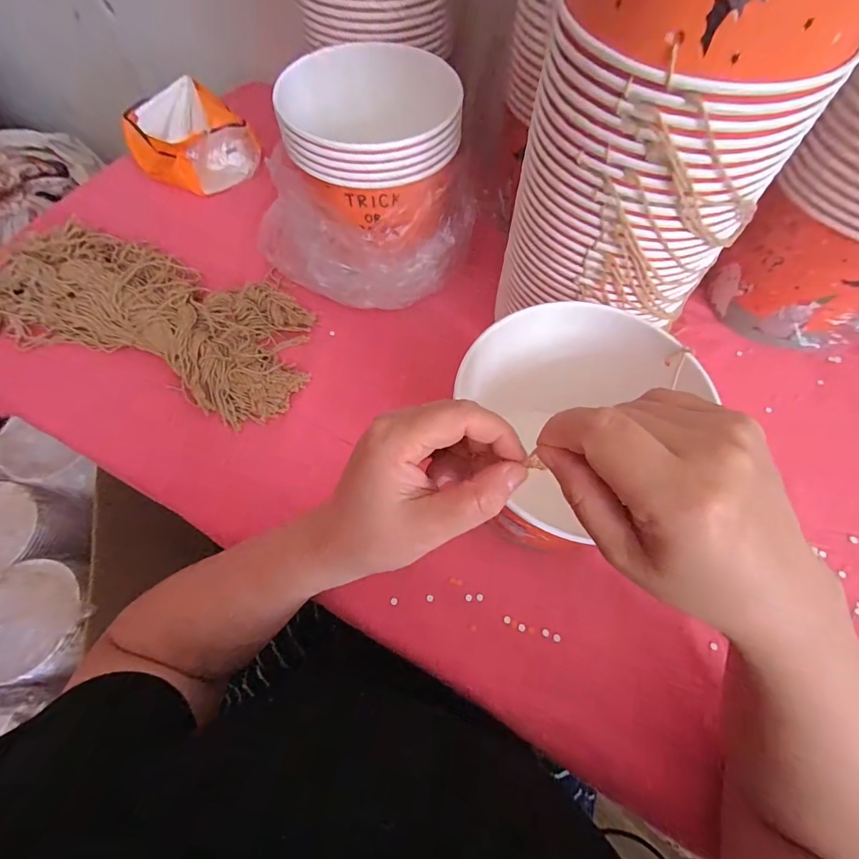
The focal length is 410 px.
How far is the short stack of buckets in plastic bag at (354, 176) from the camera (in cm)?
43.7
